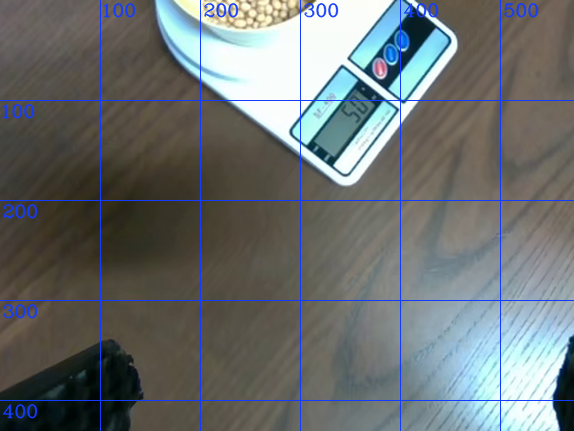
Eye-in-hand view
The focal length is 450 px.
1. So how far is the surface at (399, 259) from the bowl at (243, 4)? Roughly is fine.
215 millimeters.
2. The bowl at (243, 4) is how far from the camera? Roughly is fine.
319 millimeters.
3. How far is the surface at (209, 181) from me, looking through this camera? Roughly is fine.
362 millimeters.
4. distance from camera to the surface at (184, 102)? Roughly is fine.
373 millimeters.
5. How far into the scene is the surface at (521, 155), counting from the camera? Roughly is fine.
340 millimeters.
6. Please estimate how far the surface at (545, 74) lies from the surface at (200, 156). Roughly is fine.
289 millimeters.
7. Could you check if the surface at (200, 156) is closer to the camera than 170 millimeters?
No.
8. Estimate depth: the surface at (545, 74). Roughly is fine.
347 millimeters.
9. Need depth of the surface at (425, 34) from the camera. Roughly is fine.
343 millimeters.
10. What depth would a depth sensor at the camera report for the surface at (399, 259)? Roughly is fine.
339 millimeters.
